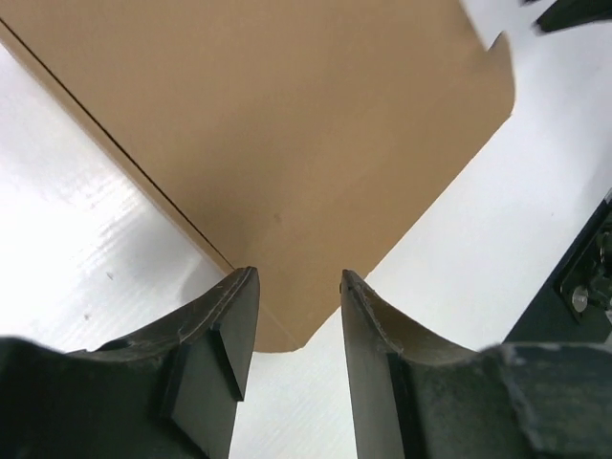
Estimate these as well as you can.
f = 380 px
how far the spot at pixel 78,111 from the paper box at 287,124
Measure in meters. approx. 0.105 meters
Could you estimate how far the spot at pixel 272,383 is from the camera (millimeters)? approx. 286 millimeters
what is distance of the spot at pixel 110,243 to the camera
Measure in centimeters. approx. 23.9 centimeters
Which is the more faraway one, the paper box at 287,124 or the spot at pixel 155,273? the spot at pixel 155,273
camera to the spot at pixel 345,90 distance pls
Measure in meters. approx. 0.229 meters
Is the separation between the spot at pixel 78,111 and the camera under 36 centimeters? yes
